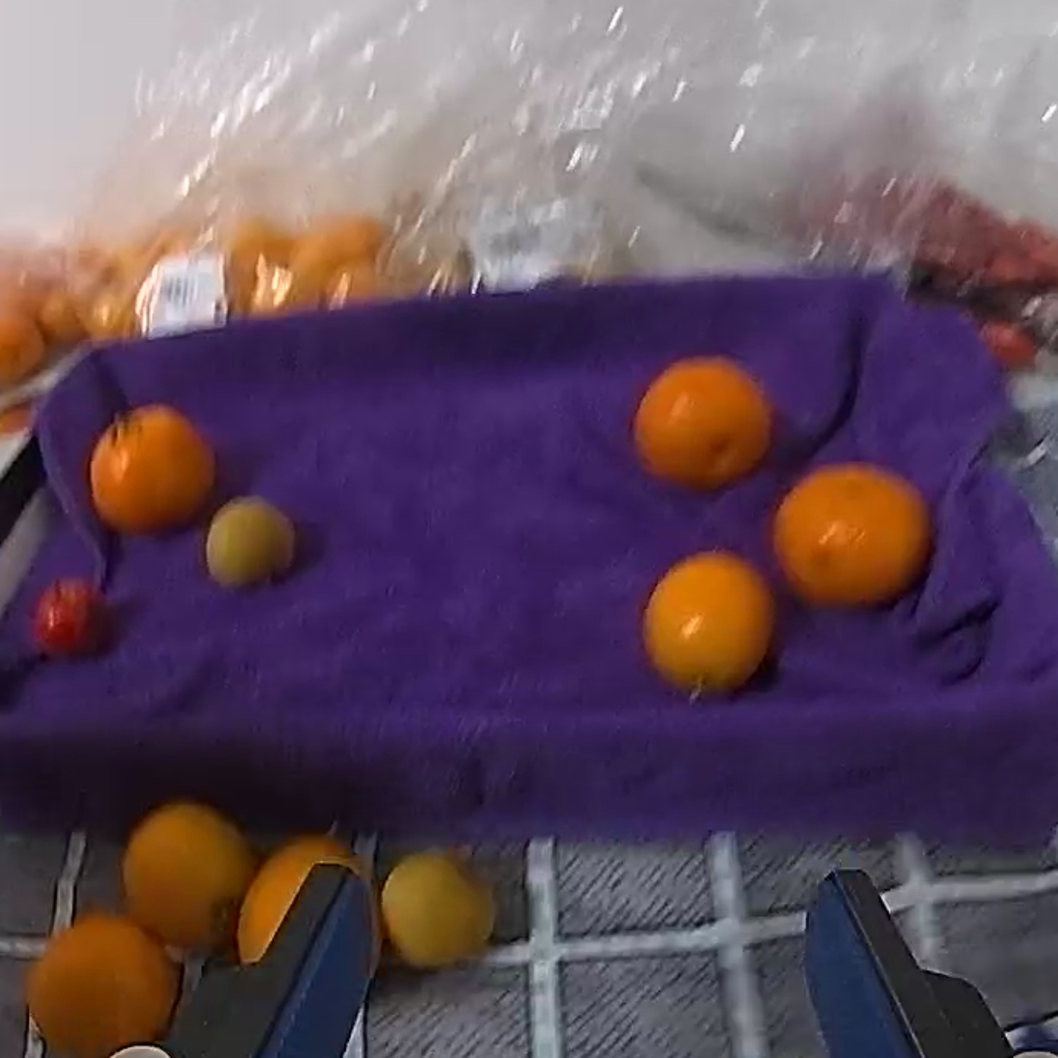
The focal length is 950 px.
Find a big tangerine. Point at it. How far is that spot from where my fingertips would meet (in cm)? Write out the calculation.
Where the fingertips would meet: pixel (596, 909), depth ≈ 12.9 cm
Big tangerine: pixel (848, 526), depth ≈ 23.9 cm
Ahead = object depth - fingertip depth = 23.9 - 12.9 = 11.0 cm
Right of the fingertips ≈ 6.6 cm
Down from the fingertips ≈ -6.8 cm
Straight-line distance = sqrt(ahead^2 + right^2 + down^2) = sqrt(11.0^2 + 6.6^2 + (-6.8)^2) = 14.5 cm
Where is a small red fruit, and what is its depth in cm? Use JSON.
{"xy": [71, 617], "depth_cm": 25.8}
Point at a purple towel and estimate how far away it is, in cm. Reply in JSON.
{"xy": [446, 672], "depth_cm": 25.2}
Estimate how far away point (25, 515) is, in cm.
30.0
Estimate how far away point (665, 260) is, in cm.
35.5
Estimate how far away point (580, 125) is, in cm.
32.5
